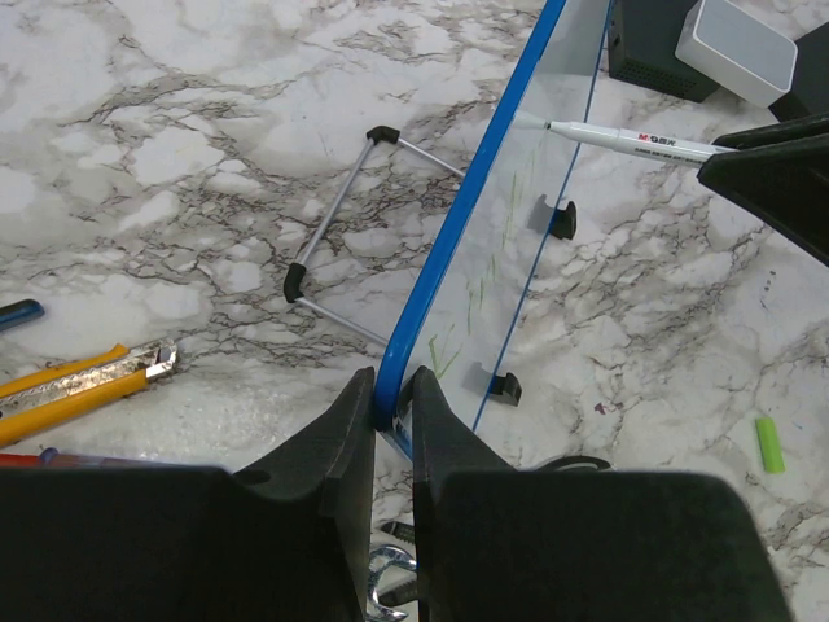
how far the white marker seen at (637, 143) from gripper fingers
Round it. 15 centimetres from the fingertips.
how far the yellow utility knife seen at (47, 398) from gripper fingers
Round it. 24 centimetres from the fingertips.
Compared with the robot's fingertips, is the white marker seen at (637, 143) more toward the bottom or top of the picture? The white marker seen at (637, 143) is closer to the top edge than the robot's fingertips.
